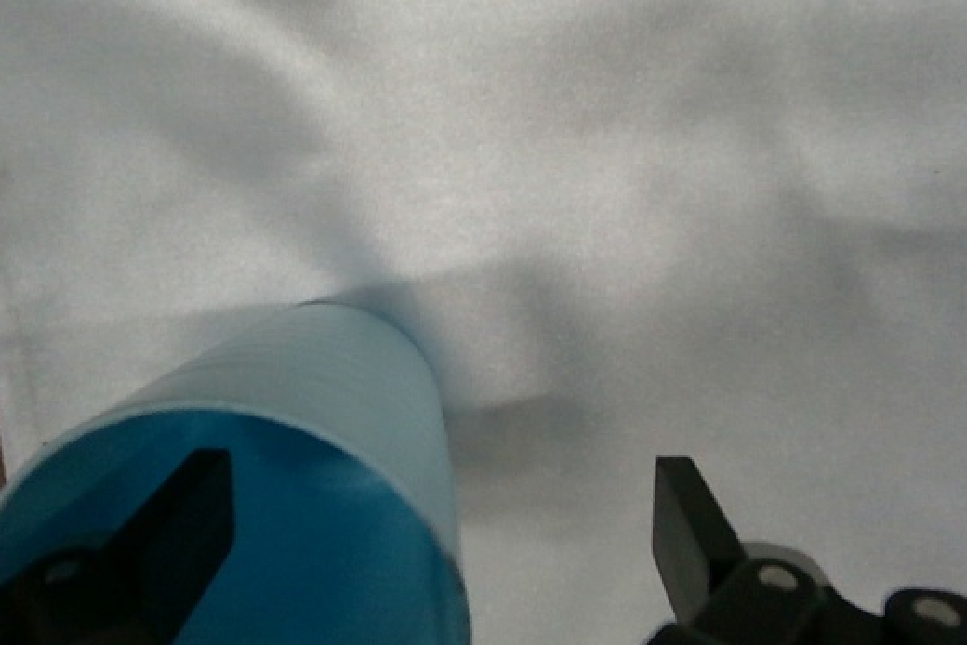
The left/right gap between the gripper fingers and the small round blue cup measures 1.8 cm to the left.
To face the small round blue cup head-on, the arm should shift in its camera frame up.
